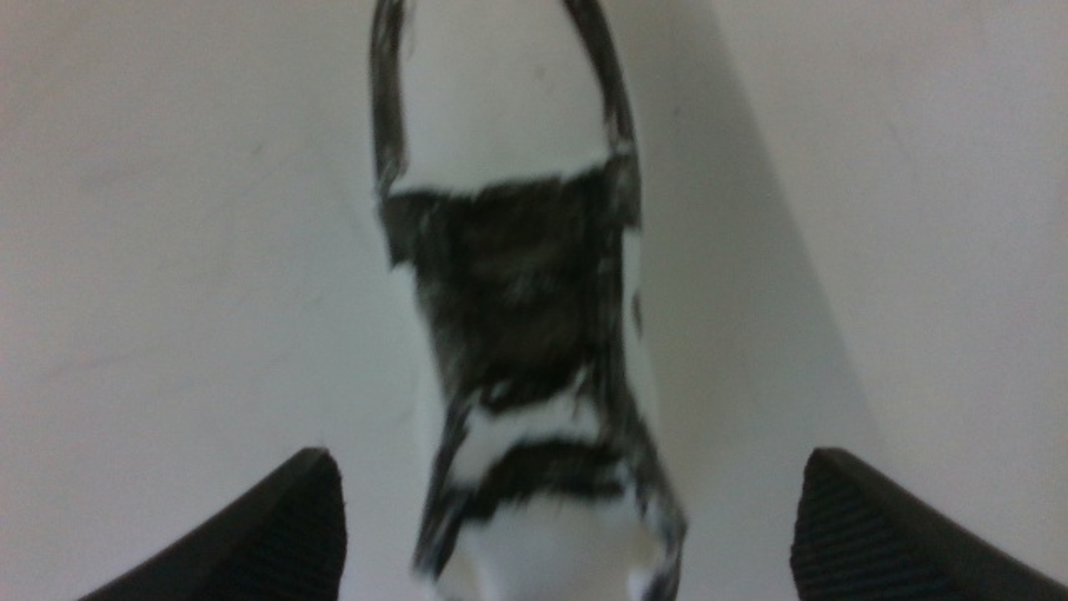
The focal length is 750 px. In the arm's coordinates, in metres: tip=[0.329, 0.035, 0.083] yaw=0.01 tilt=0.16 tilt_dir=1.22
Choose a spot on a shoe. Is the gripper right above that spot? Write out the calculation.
Shoe: at (526, 334)
Going straight down, the gripper lands at: (569, 470)
Offset right in the image ≈ -0.008 m
Offset up in the image ≈ 0.024 m
Image right, in the arm's axes = (cos(yaw), sin(yaw)) = (cos(0.01), sin(0.01)) = (1.000, 0.010)
Image up, in the arm's axes = (-sin(yaw), cos(yaw)) = (-0.010, 1.000)
Move = offset right · image right + offset up · image up = -0.008 · (1.000, 0.010) + 0.024 · (-0.010, 1.000) = (-0.008, 0.024) m
Goal = tip + move = (0.329, 0.035) + (-0.008, 0.024) = (0.321, 0.059) m
Length of the move = √((-0.008)² + 0.024²) = 0.025 m
Lined up (within 0.02 m)? 0.025 ≥ 0.02, so no
